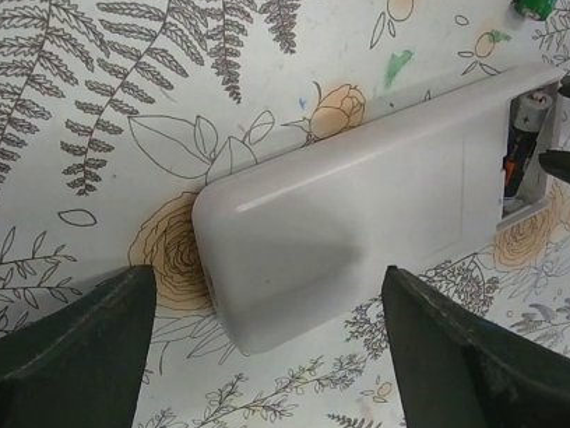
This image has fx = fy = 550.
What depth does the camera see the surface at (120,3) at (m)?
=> About 0.119 meters
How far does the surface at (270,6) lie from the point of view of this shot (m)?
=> About 0.136 meters
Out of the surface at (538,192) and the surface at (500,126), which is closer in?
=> The surface at (500,126)
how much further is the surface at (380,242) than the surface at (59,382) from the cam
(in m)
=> About 0.079 meters
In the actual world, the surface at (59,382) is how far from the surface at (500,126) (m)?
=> About 0.144 meters
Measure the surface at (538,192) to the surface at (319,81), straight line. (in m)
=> About 0.097 meters
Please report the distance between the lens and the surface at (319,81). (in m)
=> About 0.152 meters
